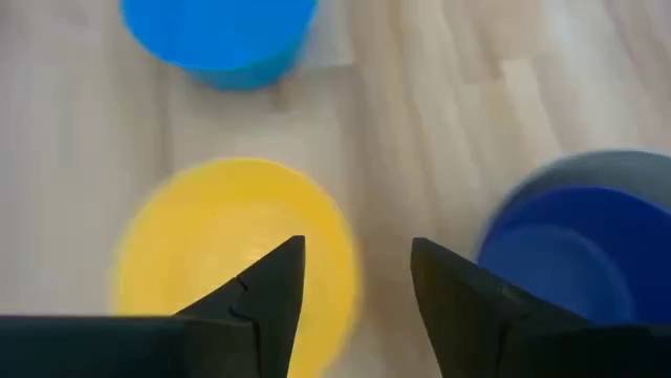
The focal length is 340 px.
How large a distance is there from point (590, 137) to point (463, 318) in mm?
212

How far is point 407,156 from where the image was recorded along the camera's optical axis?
21.9 centimetres

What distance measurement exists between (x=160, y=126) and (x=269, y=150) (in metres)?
0.076

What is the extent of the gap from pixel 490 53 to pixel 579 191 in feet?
0.370

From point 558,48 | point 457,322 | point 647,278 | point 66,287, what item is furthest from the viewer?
point 558,48

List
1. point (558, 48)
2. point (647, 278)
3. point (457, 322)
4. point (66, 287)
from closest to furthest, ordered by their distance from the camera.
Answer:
point (457, 322) < point (647, 278) < point (66, 287) < point (558, 48)

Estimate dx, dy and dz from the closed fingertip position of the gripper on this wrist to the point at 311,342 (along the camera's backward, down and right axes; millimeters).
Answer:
(-48, 52, -20)

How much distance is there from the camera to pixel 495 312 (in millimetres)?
62

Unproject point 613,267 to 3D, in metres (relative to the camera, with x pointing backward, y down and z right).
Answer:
(-0.192, 0.043, 0.161)

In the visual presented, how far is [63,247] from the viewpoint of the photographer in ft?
0.692

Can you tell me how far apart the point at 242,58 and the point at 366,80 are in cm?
8.7

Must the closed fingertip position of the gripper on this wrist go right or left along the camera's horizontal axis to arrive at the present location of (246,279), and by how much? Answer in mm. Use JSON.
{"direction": "left", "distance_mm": 29}

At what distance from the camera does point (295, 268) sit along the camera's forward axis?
86 millimetres

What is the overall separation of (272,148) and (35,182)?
0.157m

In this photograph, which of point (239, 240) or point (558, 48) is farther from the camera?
point (558, 48)

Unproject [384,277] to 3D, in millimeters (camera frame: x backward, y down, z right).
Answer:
(-203, 51, 31)

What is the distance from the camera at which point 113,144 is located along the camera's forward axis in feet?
0.737

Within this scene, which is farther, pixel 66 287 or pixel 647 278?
pixel 66 287

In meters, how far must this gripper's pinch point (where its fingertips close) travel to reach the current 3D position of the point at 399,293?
0.105

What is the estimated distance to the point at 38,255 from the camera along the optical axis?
21.0cm

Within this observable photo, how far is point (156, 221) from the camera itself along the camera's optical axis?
0.173 m

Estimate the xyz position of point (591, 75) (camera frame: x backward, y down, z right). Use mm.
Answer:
(-228, -79, 176)

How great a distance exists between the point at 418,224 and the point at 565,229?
3.32 inches

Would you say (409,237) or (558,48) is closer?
(409,237)

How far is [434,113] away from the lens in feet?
0.736

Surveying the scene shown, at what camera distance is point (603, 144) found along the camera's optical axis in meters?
0.218

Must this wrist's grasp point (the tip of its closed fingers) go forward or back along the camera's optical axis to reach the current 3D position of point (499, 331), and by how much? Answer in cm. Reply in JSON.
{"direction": "back", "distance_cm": 4.9}
